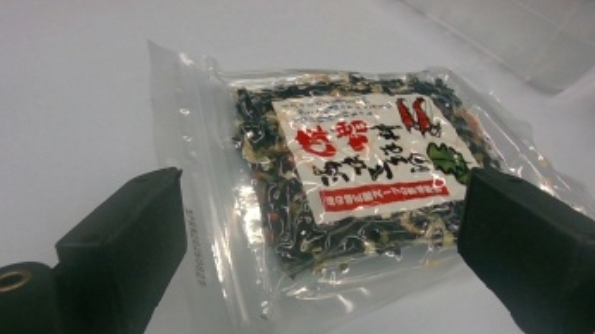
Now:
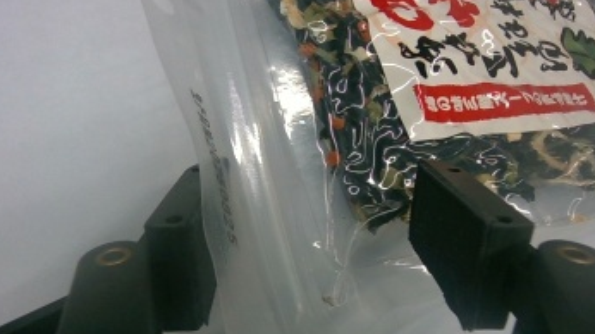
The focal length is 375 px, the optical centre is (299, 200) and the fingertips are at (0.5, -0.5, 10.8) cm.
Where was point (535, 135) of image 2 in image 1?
[403, 213]
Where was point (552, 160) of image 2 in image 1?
[414, 228]
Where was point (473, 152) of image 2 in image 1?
[357, 227]
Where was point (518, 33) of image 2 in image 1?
[395, 151]
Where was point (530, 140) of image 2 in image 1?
[399, 216]
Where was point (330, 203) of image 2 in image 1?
[266, 263]
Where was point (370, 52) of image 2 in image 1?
[294, 173]
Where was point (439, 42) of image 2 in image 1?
[339, 162]
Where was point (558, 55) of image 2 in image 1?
[423, 162]
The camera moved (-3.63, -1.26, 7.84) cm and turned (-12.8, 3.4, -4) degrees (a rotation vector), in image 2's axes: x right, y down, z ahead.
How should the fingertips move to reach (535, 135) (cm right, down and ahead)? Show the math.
Same point in image 1: (403, 213)
Lens distortion: small
With the camera's turn undone = (403, 213) rotated by (12.8, -3.4, 4) degrees = (382, 135)
Shift in x = 382 - 535 = -153 px
Pixels from centre = 382 - 299 = 83 px
Depth = (focal length * move right - pixels from centre * move ahead) / shift = (375 * (-3.63) - 83 * 7.84) / (-153) = (-1361.25 - 650.72) / (-153) = -2011.97 / (-153) = 13.2 cm
Right of the camera = (x - centre x) * depth / focal length = (535 - 299) * 13.2 / 375 = 8.3 cm
Down from the camera = (y - centre y) * depth / focal length = (135 - 200) * 13.2 / 375 = -2.3 cm
Offset = (right, down, depth) - fingertips = (8.3, -2.3, 13.2) - (0.5, -0.5, 10.8) = (7.8, -1.8, 2.4) cm
Would the fingertips close on that exact spot? no
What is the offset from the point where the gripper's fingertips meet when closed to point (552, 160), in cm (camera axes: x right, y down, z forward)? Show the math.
Same point in image 1: (414, 228)
Lens distortion: small
With the camera's turn undone = (414, 228) rotated by (12.8, -3.4, 4) degrees = (391, 151)
Shift in x = 391 - 552 = -161 px
Pixels from centre = 391 - 299 = 92 px
Depth = (focal length * move right - pixels from centre * move ahead) / shift = (375 * (-3.63) - 92 * 7.84) / (-161) = (-1361.25 - 721.28) / (-161) = -2082.53 / (-161) = 12.9 cm
Right of the camera = (x - centre x) * depth / focal length = (552 - 299) * 12.9 / 375 = 8.7 cm
Down from the camera = (y - centre y) * depth / focal length = (160 - 200) * 12.9 / 375 = -1.4 cm
Offset = (right, down, depth) - fingertips = (8.7, -1.4, 12.9) - (0.5, -0.5, 10.8) = (8.2, -0.9, 2.1) cm
Would the fingertips close on that exact spot? no
